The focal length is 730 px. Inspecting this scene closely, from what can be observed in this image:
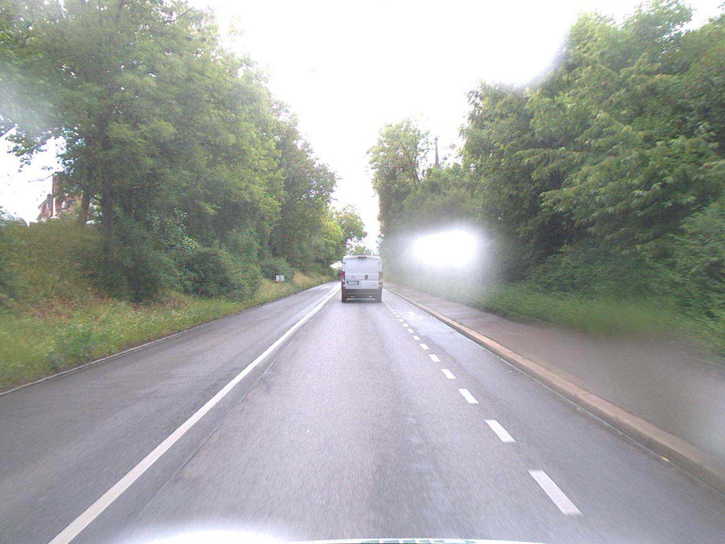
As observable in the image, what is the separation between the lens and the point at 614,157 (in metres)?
13.0

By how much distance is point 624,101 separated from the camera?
1452cm

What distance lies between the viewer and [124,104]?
21121 mm

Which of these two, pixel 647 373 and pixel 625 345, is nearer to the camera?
pixel 647 373

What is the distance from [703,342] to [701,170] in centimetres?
382

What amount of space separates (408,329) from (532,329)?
387cm

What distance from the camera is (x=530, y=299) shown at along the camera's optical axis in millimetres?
18440

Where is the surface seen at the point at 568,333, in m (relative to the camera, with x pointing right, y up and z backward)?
(4.16, -1.19, -14.68)

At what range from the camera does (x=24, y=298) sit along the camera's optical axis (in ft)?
51.8

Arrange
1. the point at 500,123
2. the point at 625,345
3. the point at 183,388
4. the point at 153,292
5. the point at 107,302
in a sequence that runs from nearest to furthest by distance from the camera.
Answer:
the point at 183,388, the point at 625,345, the point at 500,123, the point at 107,302, the point at 153,292

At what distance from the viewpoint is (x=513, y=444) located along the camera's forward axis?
21.2ft

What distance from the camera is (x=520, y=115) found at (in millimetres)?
21859

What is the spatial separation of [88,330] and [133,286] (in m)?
11.3

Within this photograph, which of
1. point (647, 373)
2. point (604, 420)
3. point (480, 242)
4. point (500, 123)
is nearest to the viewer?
point (604, 420)

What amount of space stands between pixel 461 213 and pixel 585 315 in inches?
760

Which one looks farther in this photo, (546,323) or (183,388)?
(546,323)

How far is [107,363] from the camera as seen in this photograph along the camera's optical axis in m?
14.0

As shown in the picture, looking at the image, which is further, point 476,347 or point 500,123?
point 500,123

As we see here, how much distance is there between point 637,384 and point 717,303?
8.81 feet

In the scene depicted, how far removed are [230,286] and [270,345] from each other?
17.2 m

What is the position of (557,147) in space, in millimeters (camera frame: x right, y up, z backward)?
(4807, 2932, -17894)

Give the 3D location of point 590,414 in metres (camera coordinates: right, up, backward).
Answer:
(2.47, -1.47, -7.90)

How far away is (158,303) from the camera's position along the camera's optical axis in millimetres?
24940
